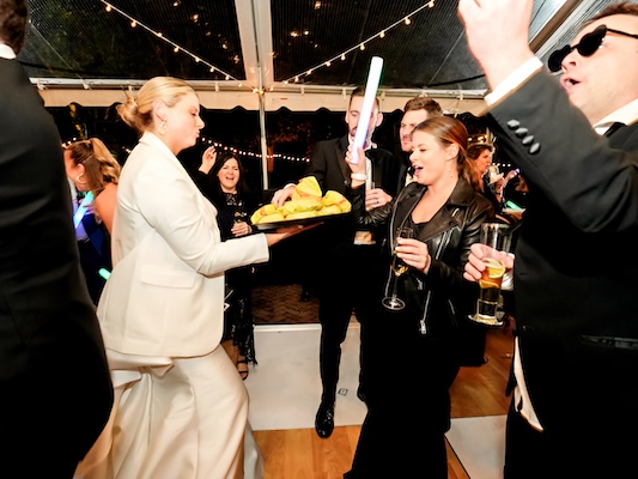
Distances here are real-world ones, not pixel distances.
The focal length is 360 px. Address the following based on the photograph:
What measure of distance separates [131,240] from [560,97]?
64.4 inches

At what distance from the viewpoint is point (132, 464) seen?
1716 mm

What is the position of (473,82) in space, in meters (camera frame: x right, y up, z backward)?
(1.87, 1.91, -4.44)

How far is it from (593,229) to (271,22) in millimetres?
3251

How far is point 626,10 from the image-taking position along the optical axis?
0.96 metres

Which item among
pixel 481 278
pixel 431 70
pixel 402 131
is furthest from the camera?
pixel 431 70

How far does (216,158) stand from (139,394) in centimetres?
259

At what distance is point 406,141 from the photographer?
2.73 metres

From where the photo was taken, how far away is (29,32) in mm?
3157

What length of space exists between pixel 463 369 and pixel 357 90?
2609 mm

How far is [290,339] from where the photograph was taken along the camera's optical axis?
3.90 meters

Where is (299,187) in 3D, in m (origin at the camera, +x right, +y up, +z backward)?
(-0.11, 0.30, -2.11)

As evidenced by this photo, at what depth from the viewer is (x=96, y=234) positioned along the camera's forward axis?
271 centimetres

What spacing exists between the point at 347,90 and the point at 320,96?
0.36 m

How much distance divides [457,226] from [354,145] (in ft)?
2.85

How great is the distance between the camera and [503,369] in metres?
3.36

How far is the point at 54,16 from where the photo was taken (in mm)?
3028

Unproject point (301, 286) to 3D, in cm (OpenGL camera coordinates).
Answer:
(-30, -80, -613)

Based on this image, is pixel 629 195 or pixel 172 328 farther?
pixel 172 328

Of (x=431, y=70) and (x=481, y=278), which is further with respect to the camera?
(x=431, y=70)

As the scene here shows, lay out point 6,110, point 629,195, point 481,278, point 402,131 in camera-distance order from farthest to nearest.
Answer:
1. point 402,131
2. point 481,278
3. point 6,110
4. point 629,195

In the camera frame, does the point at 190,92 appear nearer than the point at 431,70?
Yes

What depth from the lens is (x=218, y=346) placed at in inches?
72.1
